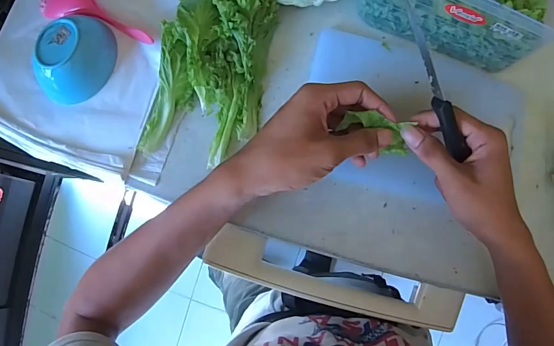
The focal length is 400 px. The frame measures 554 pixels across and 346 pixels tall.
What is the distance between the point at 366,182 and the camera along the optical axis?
38.1 cm

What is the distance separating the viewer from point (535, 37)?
1.001 feet

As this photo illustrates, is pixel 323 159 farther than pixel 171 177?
No

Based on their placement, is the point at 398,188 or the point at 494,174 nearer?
the point at 494,174

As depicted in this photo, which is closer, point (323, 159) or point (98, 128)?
point (323, 159)

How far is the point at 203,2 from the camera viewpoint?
360mm

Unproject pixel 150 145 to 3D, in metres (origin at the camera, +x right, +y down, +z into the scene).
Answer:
(-0.124, -0.026, 0.380)

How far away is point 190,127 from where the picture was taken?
0.39m

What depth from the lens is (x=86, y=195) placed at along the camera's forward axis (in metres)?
1.46

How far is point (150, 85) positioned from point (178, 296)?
1.11 m

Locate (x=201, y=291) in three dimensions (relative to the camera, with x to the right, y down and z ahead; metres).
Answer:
(-0.264, 0.416, 1.341)

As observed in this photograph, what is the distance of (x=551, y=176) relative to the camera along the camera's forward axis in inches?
14.59

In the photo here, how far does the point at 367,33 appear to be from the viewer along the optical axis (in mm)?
396

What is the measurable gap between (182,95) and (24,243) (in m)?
1.25

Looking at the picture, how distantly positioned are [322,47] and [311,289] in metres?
0.24

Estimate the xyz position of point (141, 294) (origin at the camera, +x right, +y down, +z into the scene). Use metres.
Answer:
(-0.121, 0.110, 0.334)

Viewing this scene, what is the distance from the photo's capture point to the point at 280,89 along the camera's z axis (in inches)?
15.43

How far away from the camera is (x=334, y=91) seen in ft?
1.00

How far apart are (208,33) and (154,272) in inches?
8.81

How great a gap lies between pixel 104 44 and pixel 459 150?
368 mm

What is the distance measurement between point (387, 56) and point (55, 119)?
1.187ft
